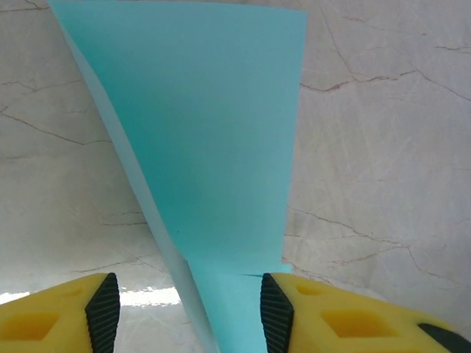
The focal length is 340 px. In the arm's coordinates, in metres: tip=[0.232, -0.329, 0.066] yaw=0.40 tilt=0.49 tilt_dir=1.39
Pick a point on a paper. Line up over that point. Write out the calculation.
Paper: at (209, 125)
Where the gripper would land: (154, 243)
Gap right in the picture ≈ 0.022 m
Gap up in the picture ≈ 0.046 m
Picture right, in the arm's axes = (cos(yaw), sin(yaw)) = (cos(0.40), sin(0.40)) = (0.921, 0.389)
Picture up, in the arm's axes = (-sin(yaw), cos(yaw)) = (-0.389, 0.921)
Move = gap right * picture right + gap up * picture up = 0.022 * (0.921, 0.389) + 0.046 * (-0.389, 0.921) = (0.002, 0.051) m
New position = tip + move = (0.232, -0.329) + (0.002, 0.051) = (0.234, -0.278) m
Distance to move = sqrt(0.002^2 + 0.051^2) = 0.051 m
Already lined up (within 0.02 m)? 0.051 >= 0.02, so no
